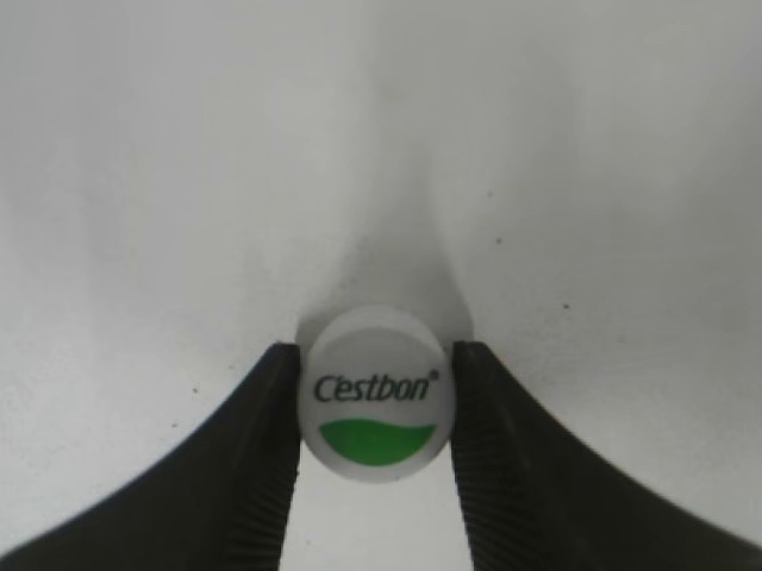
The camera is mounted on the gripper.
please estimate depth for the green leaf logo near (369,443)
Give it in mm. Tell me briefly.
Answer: 107mm.
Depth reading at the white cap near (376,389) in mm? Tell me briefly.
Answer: 107mm from the camera.
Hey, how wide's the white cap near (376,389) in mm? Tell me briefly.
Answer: The white cap near (376,389): about 29mm.
